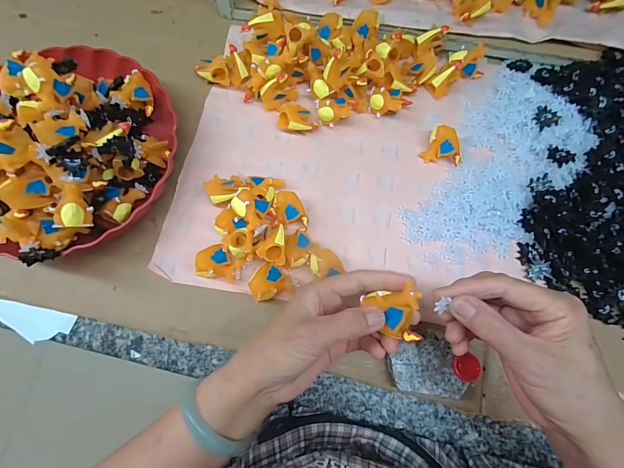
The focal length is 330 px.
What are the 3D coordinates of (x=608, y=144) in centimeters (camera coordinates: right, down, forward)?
(33.1, -10.0, 36.3)

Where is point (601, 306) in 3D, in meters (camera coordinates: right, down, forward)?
(0.304, 0.076, 0.341)

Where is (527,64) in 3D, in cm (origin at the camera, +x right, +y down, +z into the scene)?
(28.3, -22.2, 42.6)

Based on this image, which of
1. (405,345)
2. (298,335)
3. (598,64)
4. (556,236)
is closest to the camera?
(298,335)

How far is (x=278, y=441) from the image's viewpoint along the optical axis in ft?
1.132

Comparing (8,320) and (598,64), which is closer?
(8,320)

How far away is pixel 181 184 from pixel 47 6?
340 mm

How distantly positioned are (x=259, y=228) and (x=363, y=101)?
0.690 ft

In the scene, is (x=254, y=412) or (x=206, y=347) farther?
(x=206, y=347)

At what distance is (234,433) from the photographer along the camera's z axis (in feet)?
0.802

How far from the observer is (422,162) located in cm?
39.2

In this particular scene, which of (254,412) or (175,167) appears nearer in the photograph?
(254,412)

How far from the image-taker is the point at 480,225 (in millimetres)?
362

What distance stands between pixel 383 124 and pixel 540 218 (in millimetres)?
207

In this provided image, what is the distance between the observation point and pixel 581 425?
7.47 inches

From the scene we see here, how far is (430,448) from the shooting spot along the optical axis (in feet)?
1.171

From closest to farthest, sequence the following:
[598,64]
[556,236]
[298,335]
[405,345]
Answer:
[298,335]
[405,345]
[556,236]
[598,64]

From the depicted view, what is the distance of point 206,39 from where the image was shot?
443 millimetres

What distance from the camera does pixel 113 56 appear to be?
0.375 meters

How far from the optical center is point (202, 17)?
0.450m

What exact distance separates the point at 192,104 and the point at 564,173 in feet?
1.480

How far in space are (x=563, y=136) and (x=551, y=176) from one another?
4.9 centimetres

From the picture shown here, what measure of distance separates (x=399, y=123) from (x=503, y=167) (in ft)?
0.442
